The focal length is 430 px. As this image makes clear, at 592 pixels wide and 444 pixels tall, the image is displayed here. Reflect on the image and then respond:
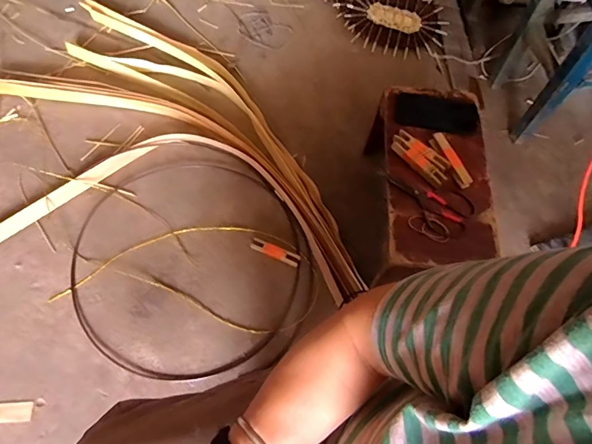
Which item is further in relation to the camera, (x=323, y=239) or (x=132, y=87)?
(x=132, y=87)

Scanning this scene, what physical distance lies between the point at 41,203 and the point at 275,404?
92.3 cm

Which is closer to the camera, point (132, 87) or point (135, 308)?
point (135, 308)

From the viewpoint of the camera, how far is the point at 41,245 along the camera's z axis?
1012mm

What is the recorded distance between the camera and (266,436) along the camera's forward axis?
0.345 metres

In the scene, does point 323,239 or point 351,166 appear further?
point 351,166

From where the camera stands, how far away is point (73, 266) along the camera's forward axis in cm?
100.4

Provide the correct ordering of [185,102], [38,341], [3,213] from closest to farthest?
1. [38,341]
2. [3,213]
3. [185,102]

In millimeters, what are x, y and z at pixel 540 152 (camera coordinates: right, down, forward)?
(715, -204, 1246)

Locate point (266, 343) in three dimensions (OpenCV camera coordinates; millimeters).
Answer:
(-65, 268, 943)

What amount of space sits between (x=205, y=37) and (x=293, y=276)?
862 mm

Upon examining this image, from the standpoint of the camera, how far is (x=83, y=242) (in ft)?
3.365

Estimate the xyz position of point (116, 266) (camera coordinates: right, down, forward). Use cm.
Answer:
(-41.9, 10.4, 99.5)

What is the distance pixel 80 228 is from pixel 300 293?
0.559 meters

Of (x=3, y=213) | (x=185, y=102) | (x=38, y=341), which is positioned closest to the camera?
(x=38, y=341)

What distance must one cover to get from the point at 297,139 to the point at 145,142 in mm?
417

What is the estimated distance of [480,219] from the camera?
2.660 feet

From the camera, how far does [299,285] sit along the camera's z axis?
3.273 ft

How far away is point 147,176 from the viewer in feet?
3.643

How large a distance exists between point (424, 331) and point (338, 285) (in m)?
0.712

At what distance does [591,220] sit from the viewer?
112.4 cm

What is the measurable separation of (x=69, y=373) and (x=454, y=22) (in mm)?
1512

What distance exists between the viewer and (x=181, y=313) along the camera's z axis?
3.133 feet
